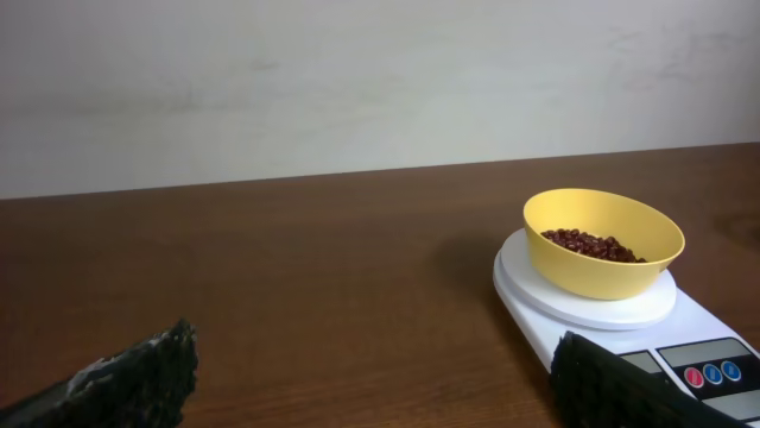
> How much further along its pointing direction must the tool tip go to reach the level of the scale at 653,327? I need it in m. Leave out the unit.
0.158
> How much further along its pointing direction must the tool tip go to reach the level of the bowl at 602,213? I need it in m. Leave out the unit.
0.259
> How far to the left or right of where the gripper is pointing is the bowl at 602,213? I need it in m.
right: 0.212
> L/R offset to the scale at 653,327 from the tips? I need it in m.
right: 0.213
